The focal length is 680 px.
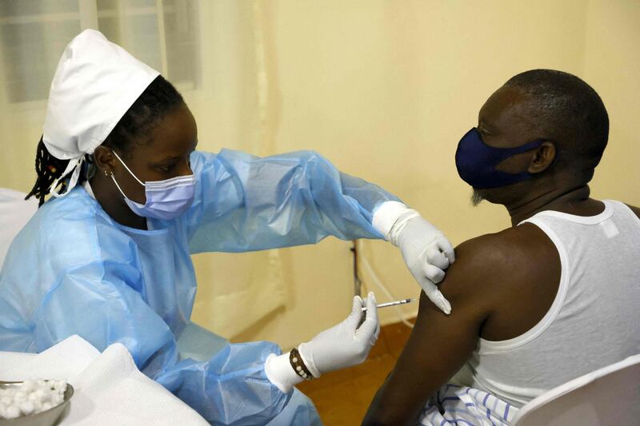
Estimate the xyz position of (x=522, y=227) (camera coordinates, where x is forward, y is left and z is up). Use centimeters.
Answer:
(119, -35, -3)

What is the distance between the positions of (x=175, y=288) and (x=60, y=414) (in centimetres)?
64

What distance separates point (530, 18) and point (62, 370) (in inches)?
90.7

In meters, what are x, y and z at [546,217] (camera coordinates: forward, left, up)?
(1.19, -0.39, -0.01)

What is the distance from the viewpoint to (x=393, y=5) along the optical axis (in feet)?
8.00

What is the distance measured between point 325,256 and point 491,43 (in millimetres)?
1064

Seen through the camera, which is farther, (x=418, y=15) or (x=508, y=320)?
(x=418, y=15)

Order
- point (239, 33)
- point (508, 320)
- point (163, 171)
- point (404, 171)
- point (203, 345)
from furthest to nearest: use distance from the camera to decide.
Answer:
point (404, 171)
point (239, 33)
point (203, 345)
point (163, 171)
point (508, 320)

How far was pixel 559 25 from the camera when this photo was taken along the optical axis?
2801mm

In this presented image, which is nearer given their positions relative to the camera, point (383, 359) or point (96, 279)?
point (96, 279)

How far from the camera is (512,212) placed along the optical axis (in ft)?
4.43

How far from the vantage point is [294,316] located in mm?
2584

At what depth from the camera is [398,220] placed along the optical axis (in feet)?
5.03

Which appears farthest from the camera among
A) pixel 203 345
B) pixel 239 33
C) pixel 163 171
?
pixel 239 33

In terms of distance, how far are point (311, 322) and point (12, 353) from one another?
1.55 metres

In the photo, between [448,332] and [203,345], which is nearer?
[448,332]

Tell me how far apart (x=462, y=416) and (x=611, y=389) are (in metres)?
0.35

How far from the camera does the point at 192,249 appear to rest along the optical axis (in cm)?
185

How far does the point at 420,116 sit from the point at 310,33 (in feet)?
1.85

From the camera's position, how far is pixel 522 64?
2775mm

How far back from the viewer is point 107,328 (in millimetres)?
1226

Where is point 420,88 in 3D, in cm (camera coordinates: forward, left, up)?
(259, -38, 47)

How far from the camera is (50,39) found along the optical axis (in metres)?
1.87
